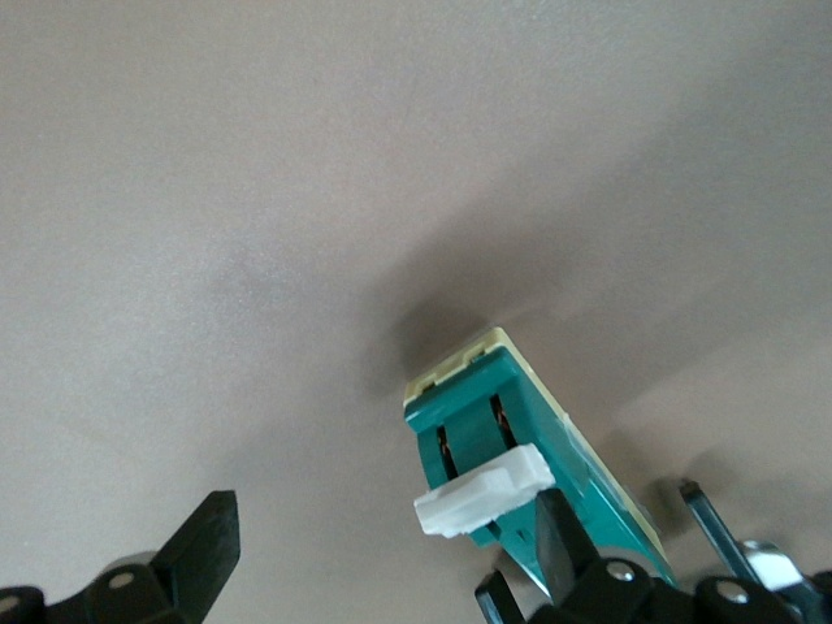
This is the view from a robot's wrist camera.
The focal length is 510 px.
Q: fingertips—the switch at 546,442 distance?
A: Approx. 5.5 cm.
